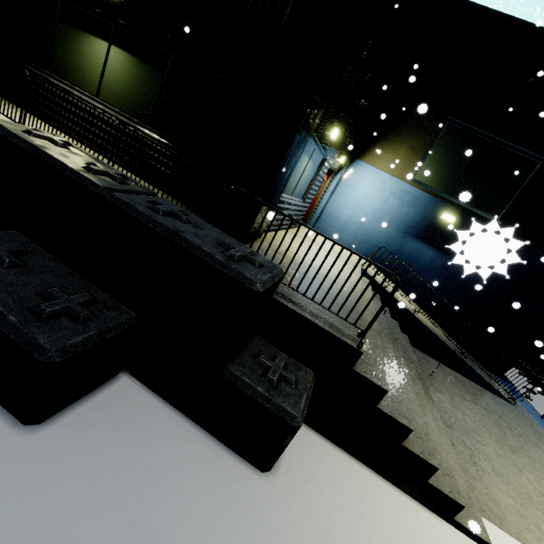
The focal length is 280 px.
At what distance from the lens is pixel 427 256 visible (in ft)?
39.3

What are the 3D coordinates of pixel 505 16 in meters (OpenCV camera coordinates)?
(7.73, -8.46, 9.08)

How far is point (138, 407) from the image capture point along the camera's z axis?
2.97 meters

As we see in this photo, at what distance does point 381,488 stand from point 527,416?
8.56 meters

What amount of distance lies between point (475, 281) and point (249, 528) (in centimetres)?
1280

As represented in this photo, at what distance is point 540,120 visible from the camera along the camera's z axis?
1005 centimetres

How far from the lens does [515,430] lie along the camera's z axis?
728 cm

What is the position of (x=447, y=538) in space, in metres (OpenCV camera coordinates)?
(2.08, 3.15, 3.30)

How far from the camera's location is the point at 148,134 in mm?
5656

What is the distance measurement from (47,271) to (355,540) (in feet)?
13.7

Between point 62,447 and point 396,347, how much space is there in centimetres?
620

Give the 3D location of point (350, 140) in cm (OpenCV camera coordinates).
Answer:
(305, -512, 1074)

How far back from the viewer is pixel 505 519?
4232 millimetres

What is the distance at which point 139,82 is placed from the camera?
5.65 m

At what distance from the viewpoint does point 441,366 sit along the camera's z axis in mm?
8997

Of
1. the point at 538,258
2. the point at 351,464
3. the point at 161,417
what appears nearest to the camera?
the point at 161,417

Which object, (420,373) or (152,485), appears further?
(420,373)

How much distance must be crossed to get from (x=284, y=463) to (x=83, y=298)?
2.80 meters

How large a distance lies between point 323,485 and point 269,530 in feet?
2.90

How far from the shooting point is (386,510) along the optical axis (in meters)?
3.25

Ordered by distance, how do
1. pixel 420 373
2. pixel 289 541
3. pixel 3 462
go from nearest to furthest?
pixel 3 462 → pixel 289 541 → pixel 420 373

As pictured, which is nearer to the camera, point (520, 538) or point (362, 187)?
point (520, 538)
